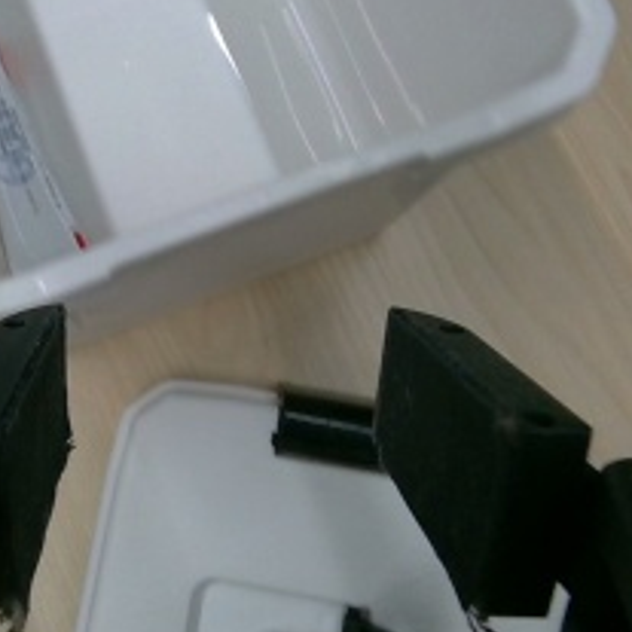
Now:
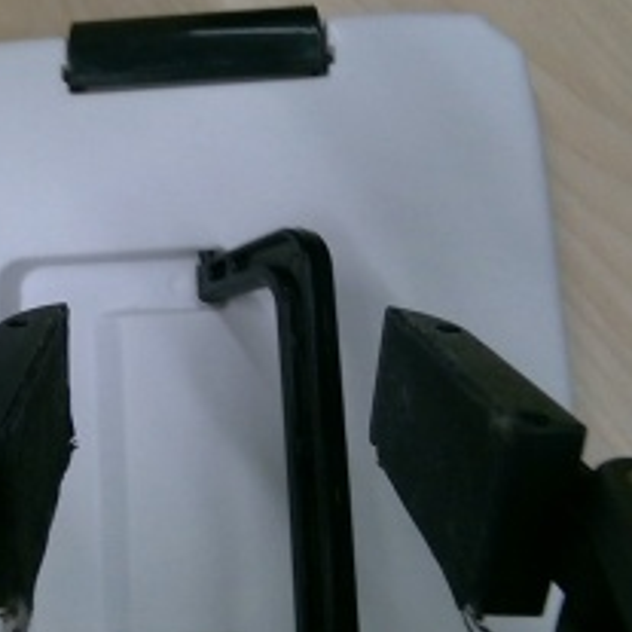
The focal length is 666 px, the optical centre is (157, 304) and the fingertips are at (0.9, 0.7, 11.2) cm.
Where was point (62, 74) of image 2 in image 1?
[271, 439]
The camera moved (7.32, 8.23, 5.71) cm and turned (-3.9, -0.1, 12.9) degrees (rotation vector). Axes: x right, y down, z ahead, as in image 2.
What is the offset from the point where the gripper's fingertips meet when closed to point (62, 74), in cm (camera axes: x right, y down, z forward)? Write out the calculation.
Same point in image 1: (271, 439)
Lens distortion: small
Without the rotation = (271, 439) rotated by (3.9, 0.1, -12.9) degrees = (293, 364)
Disparity in y = 364 - 74 = 290 px
Pixels from centre = 364 - 304 = 60 px
Depth = (focal length * move down - pixels from centre * move ahead) / disparity = (666 * 8.23 - 60 * 5.71) / 290 = (5481.18 - 342.6) / 290 = 5138.58 / 290 = 17.7 cm
Right of the camera = (x - centre x) * depth / focal length = (62 - 157) * 17.7 / 666 = -2.5 cm
Down from the camera = (y - centre y) * depth / focal length = (74 - 304) * 17.7 / 666 = -6.1 cm
Offset = (right, down, depth) - fingertips = (-2.5, -6.1, 17.7) - (0.9, 0.7, 11.2) = (-3.4, -6.8, 6.5) cm
Between the fingers? no
